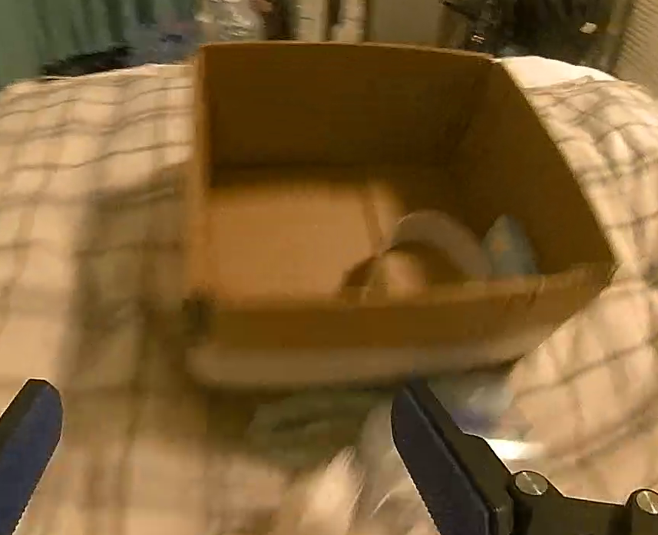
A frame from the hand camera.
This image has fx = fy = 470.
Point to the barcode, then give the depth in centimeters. This photo doesn't show any barcode.
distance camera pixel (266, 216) I'd say 32.9 cm.
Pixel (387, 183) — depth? Depth: 36.7 cm.
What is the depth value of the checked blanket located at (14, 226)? Estimated at 26.7 cm.
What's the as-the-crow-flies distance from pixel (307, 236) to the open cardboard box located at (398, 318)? roughly 14.3 cm
